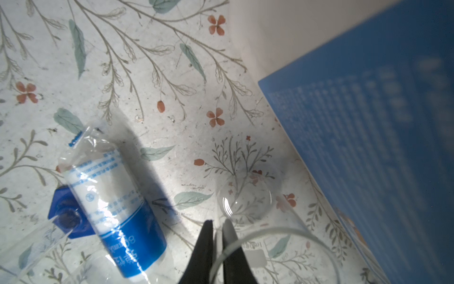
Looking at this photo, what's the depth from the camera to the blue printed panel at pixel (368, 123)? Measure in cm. 4.3cm
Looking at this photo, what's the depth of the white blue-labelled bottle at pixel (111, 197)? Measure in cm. 9.9cm
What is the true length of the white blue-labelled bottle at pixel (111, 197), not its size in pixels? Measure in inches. 3.8in
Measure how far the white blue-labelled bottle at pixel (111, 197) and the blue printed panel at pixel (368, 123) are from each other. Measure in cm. 12.6cm
